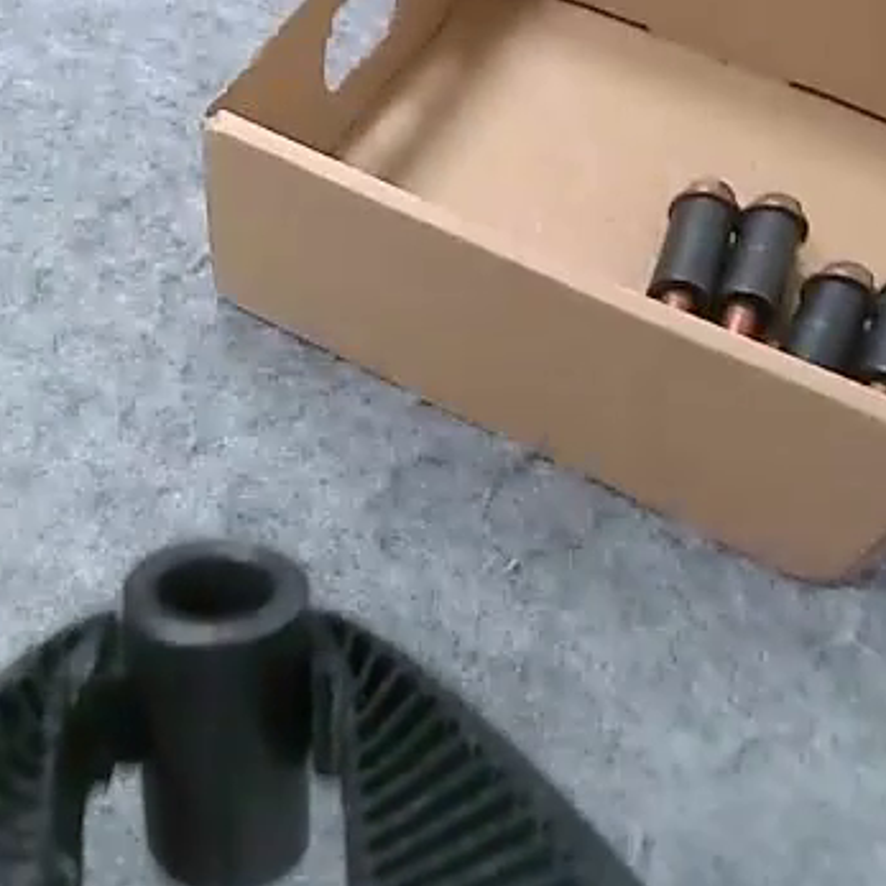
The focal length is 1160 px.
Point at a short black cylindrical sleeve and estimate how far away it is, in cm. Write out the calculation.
Pixel: (218, 731)
Edge pixels: (139, 716), (310, 716)
Size in pixels = 310 - 139 = 171 px
Physical size ~ 1.9 cm
Distance from the camera = focal length * physical size / size in pixels = 1160 * 1.9 / 171 = 12.9 cm
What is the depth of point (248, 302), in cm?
32.3
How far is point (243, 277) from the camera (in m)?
0.316
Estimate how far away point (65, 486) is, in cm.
30.0
